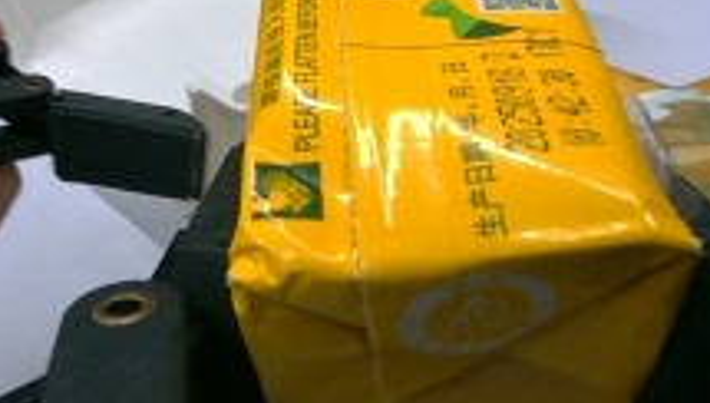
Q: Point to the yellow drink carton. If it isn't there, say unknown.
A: (444, 226)
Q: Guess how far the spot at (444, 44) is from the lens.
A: Around 81 mm.
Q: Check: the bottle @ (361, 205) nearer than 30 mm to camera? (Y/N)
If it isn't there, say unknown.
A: unknown
